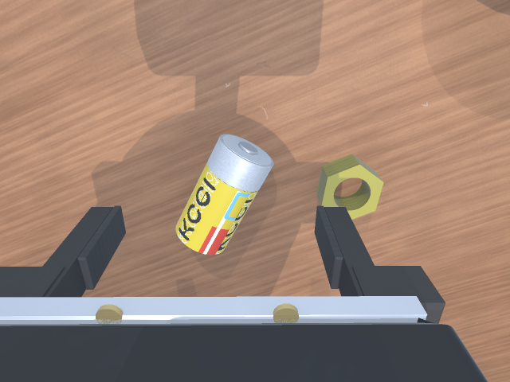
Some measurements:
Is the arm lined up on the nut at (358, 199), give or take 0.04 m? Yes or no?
No
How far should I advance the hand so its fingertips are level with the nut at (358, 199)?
Roughly 0.047 m
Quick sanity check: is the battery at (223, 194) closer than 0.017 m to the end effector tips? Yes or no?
No
